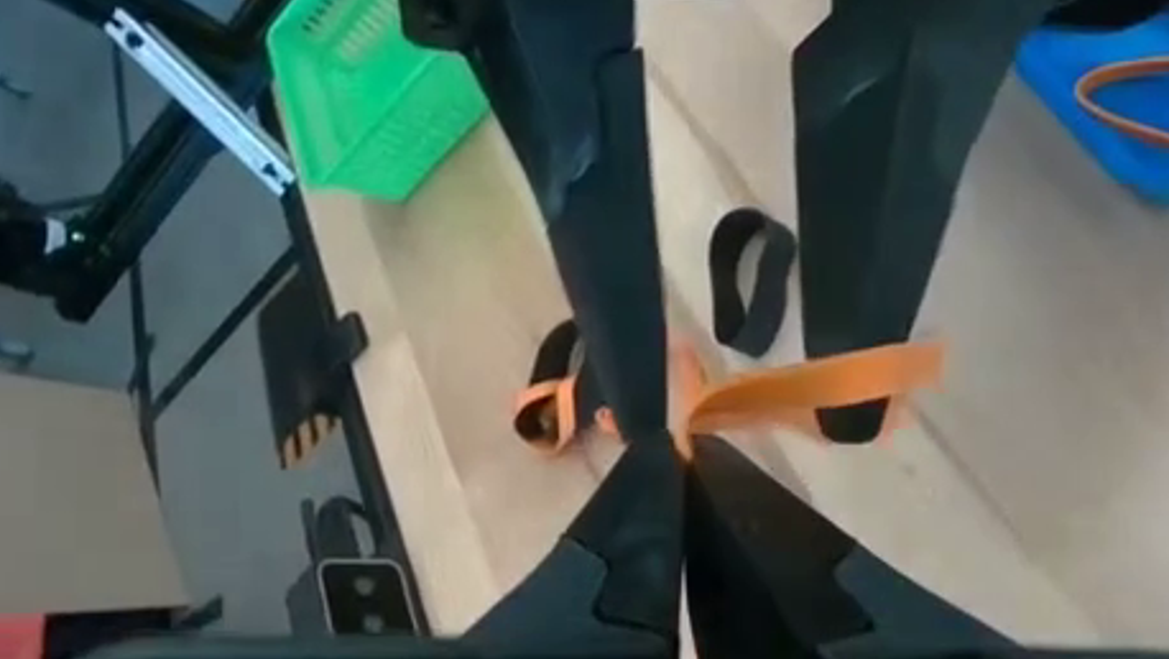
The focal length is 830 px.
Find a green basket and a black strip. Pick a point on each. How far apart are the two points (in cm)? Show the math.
Green basket: at (343, 75), depth ≈ 52.3 cm
Black strip: at (746, 325), depth ≈ 29.8 cm
Difference across the image ≈ 26.9 cm
Depth difference = 52.3 - 29.8 = 22.5 cm
Total distance = √(difference across the image² + depth difference²) = √(26.9² + 22.5²) = 35.1 cm
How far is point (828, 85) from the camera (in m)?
0.133
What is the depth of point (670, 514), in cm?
8.0
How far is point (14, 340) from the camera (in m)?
3.199
